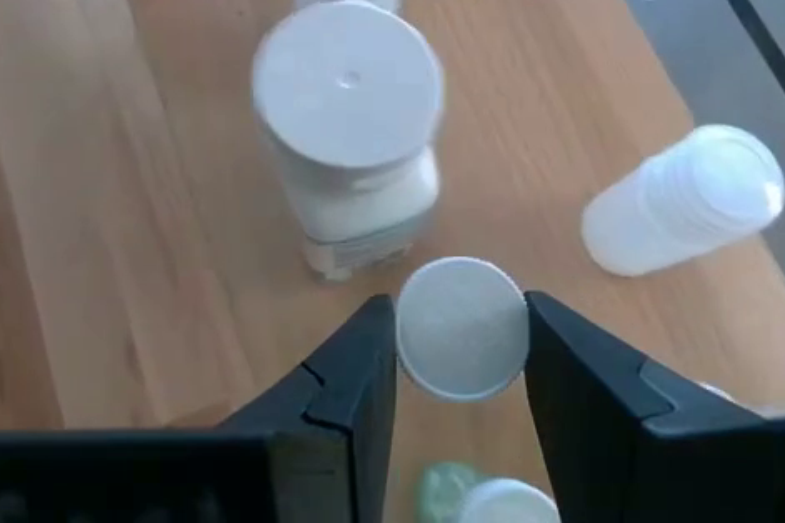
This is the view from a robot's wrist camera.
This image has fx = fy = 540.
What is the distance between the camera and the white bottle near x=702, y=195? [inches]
It's 5.7 in away.

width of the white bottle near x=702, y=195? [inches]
Around 1.2 in across.

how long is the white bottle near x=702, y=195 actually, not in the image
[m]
0.065 m or so.

